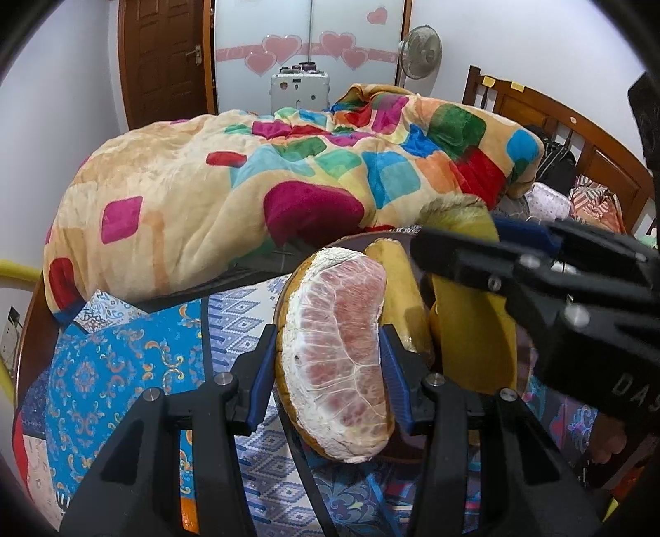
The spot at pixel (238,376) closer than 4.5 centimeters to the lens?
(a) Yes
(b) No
b

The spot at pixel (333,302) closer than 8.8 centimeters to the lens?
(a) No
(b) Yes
a

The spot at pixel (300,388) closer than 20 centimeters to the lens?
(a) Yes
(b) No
a

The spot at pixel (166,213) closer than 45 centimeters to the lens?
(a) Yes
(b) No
a

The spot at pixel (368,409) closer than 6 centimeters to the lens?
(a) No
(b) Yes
a

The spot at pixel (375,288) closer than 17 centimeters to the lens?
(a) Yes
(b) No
a

